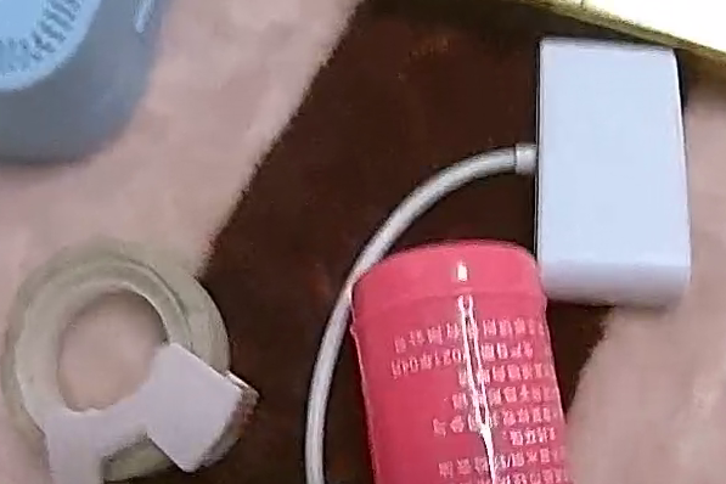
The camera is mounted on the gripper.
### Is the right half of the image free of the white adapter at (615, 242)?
no

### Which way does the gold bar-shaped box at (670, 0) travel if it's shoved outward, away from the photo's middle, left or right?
right

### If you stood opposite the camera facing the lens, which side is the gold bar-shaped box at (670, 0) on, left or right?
left

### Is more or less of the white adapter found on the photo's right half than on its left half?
more

